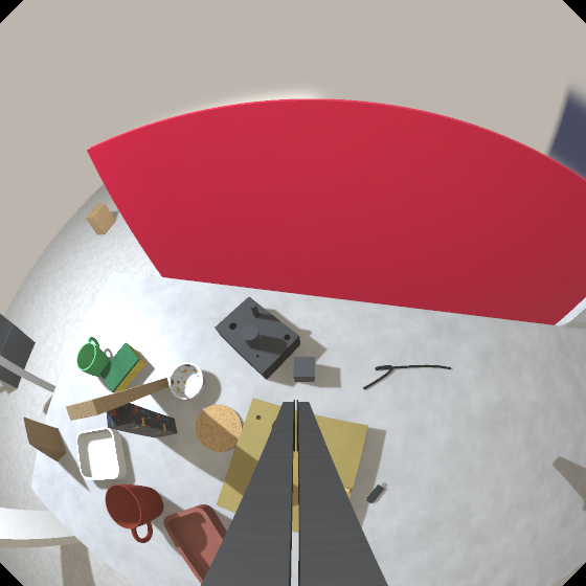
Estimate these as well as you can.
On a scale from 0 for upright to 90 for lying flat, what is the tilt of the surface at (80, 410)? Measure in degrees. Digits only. 64
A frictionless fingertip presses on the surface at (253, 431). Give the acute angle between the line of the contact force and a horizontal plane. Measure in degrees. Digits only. 90
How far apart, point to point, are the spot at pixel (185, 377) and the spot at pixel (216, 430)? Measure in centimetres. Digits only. 12.6
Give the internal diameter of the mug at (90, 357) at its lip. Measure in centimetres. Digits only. 6.6
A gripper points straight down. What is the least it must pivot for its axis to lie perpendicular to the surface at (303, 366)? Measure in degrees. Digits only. 0
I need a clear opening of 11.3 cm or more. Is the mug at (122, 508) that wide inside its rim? no
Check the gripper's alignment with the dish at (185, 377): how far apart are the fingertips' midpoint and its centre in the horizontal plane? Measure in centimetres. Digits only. 24.7
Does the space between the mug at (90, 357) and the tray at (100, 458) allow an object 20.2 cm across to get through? no
